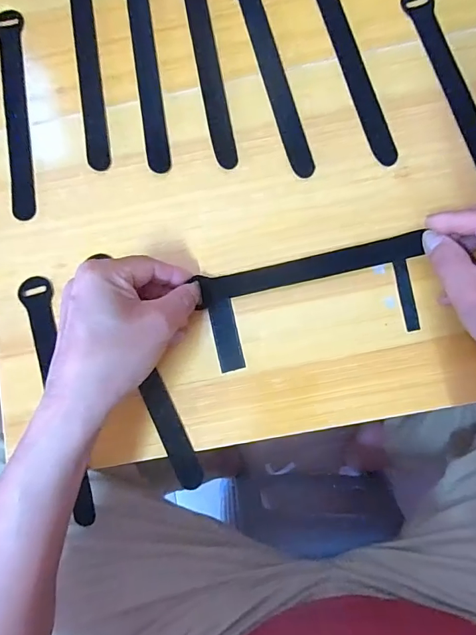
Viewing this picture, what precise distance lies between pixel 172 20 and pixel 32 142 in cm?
16.4

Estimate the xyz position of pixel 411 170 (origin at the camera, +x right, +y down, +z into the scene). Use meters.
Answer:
(0.140, -0.118, 0.353)

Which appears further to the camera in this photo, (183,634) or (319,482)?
(319,482)

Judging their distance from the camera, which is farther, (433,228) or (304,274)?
(304,274)

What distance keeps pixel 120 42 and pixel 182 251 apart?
20.1 cm

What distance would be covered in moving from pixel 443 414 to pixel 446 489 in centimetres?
12.6

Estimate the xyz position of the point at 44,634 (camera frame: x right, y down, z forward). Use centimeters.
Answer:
(-12.0, 19.6, 26.3)

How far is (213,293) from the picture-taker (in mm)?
347

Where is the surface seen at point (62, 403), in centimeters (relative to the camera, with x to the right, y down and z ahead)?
(-10.4, 5.1, 25.4)

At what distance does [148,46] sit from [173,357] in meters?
0.276

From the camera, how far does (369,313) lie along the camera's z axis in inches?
13.31

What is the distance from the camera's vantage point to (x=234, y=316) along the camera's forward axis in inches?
13.57

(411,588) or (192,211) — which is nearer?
(192,211)

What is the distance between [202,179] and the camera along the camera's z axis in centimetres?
36.7

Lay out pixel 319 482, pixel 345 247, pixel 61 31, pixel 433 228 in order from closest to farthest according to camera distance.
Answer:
pixel 433 228 < pixel 345 247 < pixel 61 31 < pixel 319 482

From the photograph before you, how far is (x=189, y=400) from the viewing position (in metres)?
0.335

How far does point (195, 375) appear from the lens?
0.339m

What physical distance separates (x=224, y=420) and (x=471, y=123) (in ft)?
1.013

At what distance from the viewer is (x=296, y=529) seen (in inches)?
30.27

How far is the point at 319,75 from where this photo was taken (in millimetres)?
370

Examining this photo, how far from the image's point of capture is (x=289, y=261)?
0.355 metres

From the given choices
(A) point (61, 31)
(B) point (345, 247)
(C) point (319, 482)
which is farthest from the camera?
(C) point (319, 482)

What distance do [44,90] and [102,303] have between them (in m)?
0.241
